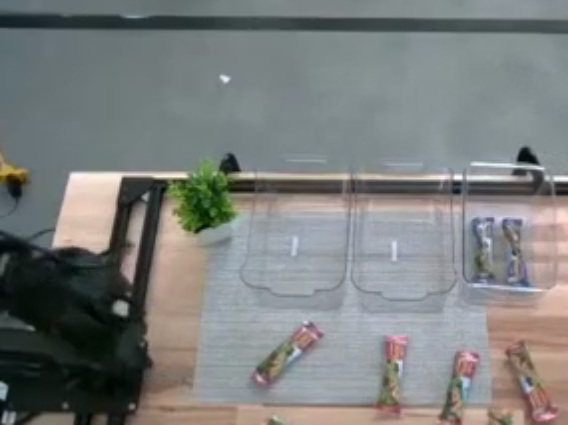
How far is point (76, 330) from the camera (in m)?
0.76
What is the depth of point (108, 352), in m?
0.74
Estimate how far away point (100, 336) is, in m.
0.78
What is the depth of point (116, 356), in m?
0.73
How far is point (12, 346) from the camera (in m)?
0.87
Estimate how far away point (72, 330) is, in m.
0.76
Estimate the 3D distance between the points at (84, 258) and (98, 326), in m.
0.12
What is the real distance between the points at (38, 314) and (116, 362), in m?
0.10
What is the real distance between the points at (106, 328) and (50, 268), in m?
0.15
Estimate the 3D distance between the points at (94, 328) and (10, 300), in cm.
11.8
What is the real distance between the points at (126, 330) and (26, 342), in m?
0.24
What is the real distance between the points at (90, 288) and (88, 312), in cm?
9.2
